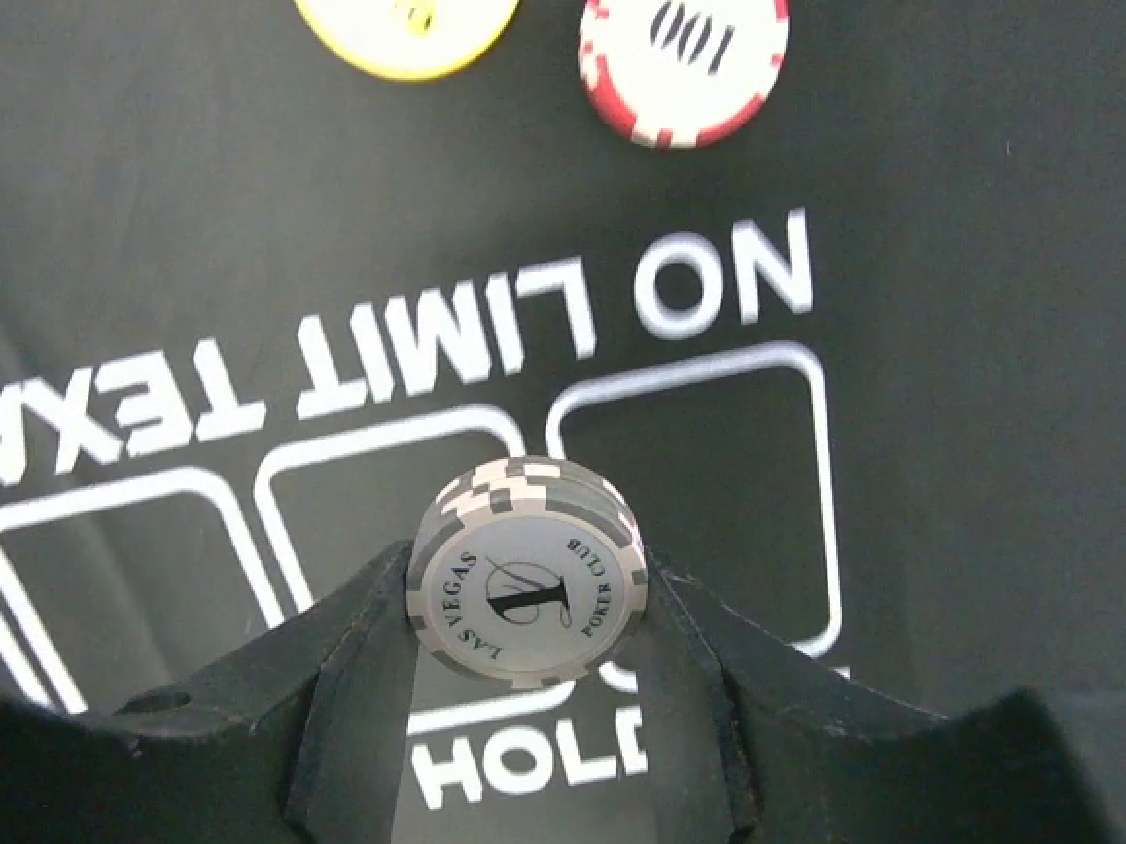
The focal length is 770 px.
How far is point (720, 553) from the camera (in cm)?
21.3
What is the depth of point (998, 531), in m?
0.212
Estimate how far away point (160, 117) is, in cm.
16.9
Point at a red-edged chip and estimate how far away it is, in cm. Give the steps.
Position in the image: (677, 72)
Edge pixels: (582, 73), (776, 73)
Size in the image = 776 − 582 = 194 px
Physical size ≈ 4.1 cm
Distance from the camera = focal length × physical size ÷ size in the image = 770 × 4.1 ÷ 194 = 16.3 cm
